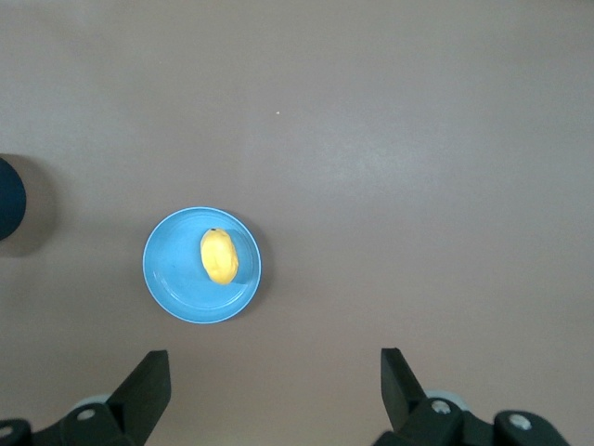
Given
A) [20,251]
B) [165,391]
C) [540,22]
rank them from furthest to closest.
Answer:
1. [20,251]
2. [540,22]
3. [165,391]

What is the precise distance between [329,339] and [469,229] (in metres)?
0.306

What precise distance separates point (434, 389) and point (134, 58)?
770mm

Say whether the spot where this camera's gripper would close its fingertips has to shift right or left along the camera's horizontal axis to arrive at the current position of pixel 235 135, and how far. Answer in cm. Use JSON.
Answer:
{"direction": "left", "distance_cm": 9.5}

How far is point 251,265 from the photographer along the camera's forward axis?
606mm

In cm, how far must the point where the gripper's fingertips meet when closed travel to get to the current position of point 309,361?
50.8

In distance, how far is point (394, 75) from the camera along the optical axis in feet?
1.918

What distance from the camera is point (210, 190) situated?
60.6 centimetres

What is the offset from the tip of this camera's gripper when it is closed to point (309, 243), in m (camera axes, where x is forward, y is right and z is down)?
(0.451, 0.029, -0.027)

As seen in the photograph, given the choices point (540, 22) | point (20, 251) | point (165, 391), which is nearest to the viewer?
point (165, 391)

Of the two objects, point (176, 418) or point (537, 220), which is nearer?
point (537, 220)

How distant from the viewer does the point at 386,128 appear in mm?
594

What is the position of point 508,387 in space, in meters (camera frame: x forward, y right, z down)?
(0.639, 0.376, 0.293)

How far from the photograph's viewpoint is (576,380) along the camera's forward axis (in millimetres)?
636

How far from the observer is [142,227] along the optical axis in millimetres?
614

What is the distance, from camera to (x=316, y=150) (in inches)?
23.55

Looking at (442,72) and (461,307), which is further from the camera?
(461,307)

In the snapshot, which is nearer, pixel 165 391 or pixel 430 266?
pixel 165 391

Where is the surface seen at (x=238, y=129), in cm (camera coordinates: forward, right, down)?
(59.5, -10.1, -15.7)

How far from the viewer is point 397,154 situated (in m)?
0.598

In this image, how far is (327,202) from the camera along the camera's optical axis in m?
0.607

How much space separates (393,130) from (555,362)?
0.502m

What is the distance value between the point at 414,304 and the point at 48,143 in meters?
0.681

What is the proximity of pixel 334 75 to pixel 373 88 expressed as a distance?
0.221ft

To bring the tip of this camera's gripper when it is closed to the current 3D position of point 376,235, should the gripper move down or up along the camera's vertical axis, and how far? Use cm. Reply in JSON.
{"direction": "up", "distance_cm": 4.1}

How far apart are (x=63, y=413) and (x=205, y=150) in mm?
546

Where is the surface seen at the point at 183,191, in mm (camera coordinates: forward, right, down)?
(607, -196, -55)
